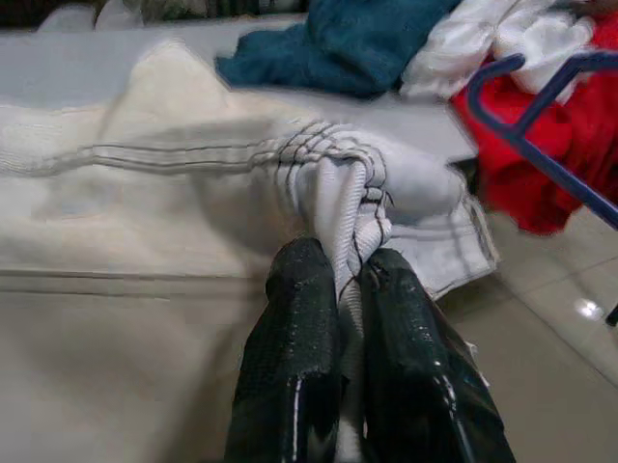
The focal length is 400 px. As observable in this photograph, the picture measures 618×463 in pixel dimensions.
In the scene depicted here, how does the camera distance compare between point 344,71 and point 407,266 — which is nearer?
point 407,266

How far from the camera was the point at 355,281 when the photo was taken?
8.3 cm

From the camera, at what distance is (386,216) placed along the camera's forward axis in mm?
112

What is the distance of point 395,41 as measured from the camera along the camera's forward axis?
44.4 cm

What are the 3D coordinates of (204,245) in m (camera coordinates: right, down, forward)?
(-0.035, 0.005, 0.120)

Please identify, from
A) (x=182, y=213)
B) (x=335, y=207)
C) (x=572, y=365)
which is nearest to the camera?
(x=335, y=207)

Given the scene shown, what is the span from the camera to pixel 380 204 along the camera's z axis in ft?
0.321

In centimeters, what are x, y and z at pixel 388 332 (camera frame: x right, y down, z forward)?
(1.2, 1.7, 6.5)

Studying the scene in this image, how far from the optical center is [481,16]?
454 mm

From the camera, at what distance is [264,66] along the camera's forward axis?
1.599 feet

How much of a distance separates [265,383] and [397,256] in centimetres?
4.0

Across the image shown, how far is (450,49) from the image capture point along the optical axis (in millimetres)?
447

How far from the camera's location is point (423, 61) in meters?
0.456

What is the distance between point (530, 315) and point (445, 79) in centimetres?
77.6

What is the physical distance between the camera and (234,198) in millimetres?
118

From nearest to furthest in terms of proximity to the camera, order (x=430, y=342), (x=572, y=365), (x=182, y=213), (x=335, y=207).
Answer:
(x=430, y=342)
(x=335, y=207)
(x=182, y=213)
(x=572, y=365)

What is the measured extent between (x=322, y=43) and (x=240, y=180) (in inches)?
16.00

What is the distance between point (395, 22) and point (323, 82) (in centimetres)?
10.6

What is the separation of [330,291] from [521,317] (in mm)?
1073

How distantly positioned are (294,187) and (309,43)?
434mm

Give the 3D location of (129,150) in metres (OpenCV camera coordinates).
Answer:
(-0.067, -0.028, 0.135)

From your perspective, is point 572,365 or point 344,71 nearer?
point 344,71

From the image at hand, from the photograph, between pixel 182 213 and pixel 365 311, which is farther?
pixel 182 213
